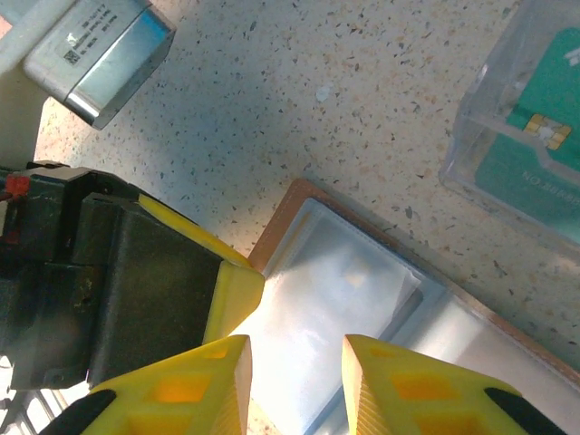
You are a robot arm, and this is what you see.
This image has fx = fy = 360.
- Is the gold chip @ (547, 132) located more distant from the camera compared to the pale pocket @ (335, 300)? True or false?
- False.
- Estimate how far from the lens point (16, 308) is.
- 9.4 centimetres.
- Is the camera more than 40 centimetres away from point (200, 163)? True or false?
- False.
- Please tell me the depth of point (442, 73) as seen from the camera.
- 14.8 centimetres.
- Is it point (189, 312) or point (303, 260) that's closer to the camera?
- Point (189, 312).
